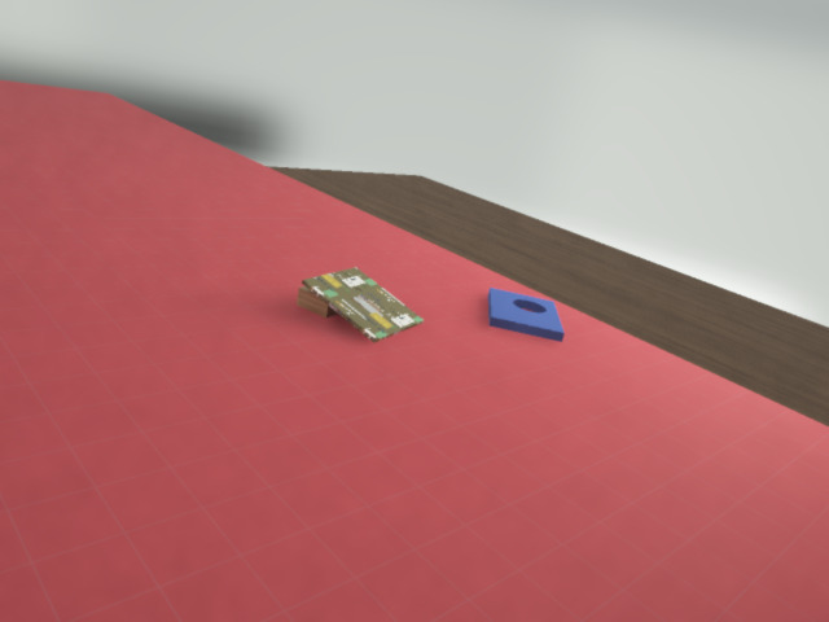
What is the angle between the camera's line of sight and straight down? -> 70°
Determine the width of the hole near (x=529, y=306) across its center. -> 0.036 metres
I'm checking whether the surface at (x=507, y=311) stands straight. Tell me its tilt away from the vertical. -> 90°
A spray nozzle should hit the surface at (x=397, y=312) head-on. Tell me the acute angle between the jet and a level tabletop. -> 74°
